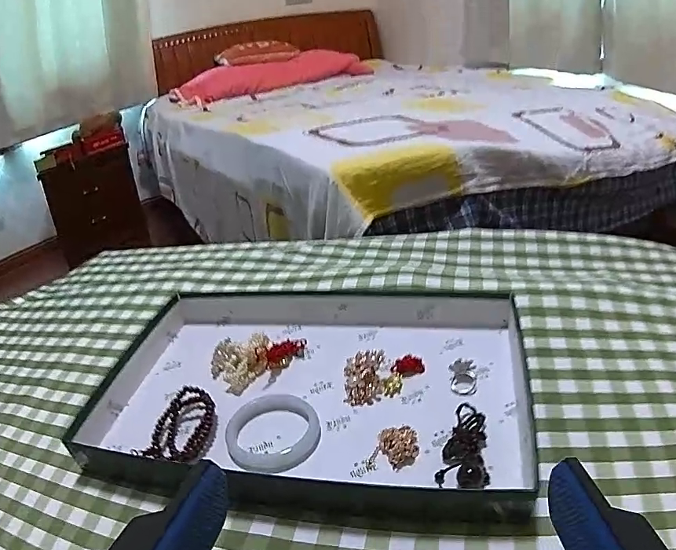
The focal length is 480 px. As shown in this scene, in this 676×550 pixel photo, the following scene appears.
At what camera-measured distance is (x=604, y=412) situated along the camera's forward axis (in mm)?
310

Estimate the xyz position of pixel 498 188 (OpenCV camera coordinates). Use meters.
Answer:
(0.278, -0.157, 0.817)

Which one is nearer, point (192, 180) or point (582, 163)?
point (582, 163)

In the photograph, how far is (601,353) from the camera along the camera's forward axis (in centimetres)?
37.1

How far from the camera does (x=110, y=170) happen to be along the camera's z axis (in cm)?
207.9

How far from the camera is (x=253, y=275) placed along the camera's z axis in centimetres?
57.6

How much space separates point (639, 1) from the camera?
1.28m

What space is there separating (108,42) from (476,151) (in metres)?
2.19

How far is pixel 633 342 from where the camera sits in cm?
37.5

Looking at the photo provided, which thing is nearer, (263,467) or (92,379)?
(263,467)

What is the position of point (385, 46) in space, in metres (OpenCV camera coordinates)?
(0.262, -1.455, 2.824)

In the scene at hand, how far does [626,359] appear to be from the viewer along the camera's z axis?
35.9 centimetres

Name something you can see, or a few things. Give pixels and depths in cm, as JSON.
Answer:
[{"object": "bed", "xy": [426, 148], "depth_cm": 76.6}]

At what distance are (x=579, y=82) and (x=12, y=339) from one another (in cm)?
198.7

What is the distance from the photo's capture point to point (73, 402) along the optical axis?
40.2 centimetres

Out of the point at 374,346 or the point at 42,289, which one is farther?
the point at 42,289

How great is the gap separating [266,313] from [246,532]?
0.23m

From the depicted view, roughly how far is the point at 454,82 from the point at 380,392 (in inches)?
61.88
